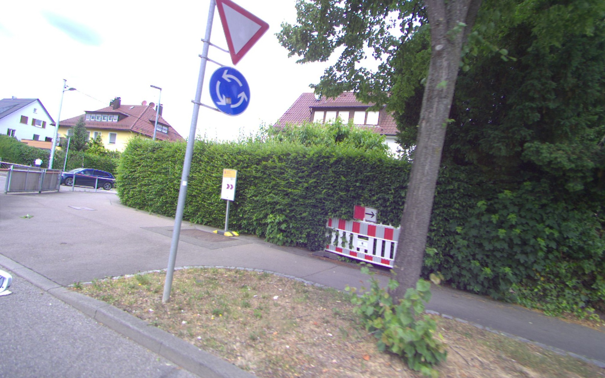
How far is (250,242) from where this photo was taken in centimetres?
834

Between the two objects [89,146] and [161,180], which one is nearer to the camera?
[161,180]

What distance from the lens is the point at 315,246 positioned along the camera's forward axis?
807 centimetres

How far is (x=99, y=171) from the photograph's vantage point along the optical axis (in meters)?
25.2

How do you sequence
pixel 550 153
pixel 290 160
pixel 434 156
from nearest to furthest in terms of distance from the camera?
pixel 434 156, pixel 550 153, pixel 290 160

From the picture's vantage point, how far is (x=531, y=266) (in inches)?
229

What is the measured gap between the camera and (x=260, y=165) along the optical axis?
29.0 ft

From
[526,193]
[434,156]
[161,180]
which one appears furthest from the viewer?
[161,180]

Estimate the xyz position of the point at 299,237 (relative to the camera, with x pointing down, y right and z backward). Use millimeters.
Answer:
(997, -109, -8149)

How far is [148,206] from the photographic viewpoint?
11810 millimetres

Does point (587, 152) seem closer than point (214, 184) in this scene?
Yes

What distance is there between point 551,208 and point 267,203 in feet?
20.4

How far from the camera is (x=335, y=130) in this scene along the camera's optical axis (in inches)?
423

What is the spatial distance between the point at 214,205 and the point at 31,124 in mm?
68000

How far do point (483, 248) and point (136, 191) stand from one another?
11.6 metres

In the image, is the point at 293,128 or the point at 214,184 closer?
the point at 214,184

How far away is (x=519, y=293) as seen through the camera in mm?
5876

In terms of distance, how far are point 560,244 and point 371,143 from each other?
6670 millimetres

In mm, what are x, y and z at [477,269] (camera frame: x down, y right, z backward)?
(1307, 3277, -5872)

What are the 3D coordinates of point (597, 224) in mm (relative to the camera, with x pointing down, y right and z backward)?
(444, 5115, -5412)

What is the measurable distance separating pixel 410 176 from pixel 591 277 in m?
4.99

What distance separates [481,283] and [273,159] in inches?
222

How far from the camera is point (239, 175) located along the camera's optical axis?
9132 mm
